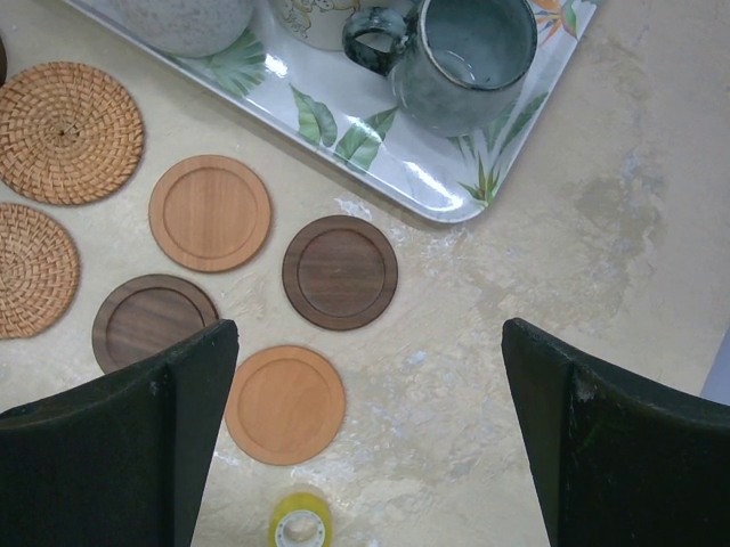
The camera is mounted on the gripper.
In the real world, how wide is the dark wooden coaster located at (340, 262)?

8.9 cm

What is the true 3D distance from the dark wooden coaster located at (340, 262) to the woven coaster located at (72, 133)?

22.0 cm

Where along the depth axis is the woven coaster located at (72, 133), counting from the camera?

32.7 cm

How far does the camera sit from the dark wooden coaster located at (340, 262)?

35.1 cm

